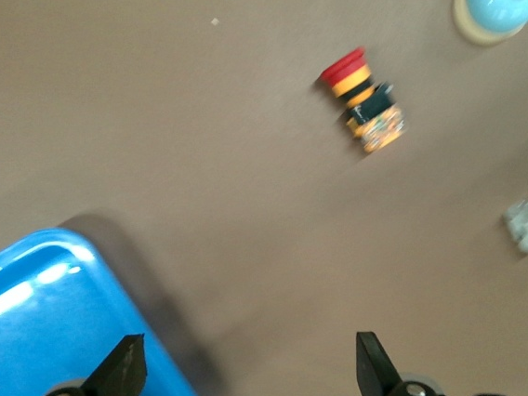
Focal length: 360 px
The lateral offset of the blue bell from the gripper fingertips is 185 mm right.
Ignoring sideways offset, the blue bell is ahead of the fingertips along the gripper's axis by 142 mm.
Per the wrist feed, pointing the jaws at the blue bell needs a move up.
